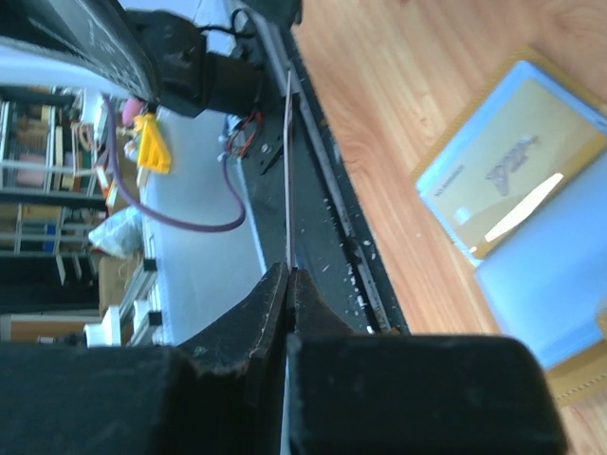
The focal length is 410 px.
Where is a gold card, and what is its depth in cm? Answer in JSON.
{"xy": [535, 146], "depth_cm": 20.3}
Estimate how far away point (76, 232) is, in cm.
498.2
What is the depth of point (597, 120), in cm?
18.3
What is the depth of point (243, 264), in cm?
48.6
